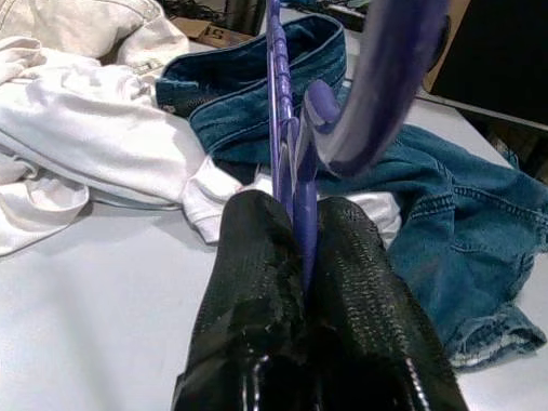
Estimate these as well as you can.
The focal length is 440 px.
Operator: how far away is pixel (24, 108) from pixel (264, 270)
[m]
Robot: I'd say 0.276 metres.
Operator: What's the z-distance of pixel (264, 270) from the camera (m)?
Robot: The depth is 0.064 metres.
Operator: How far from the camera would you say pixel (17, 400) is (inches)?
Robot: Pixel (17, 400) sits about 7.6 inches away.
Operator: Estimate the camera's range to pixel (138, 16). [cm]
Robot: Estimated at 43.3 centimetres.
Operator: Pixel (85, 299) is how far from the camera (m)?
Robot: Maybe 0.243 metres.
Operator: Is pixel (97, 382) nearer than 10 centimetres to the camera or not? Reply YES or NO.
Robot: NO.
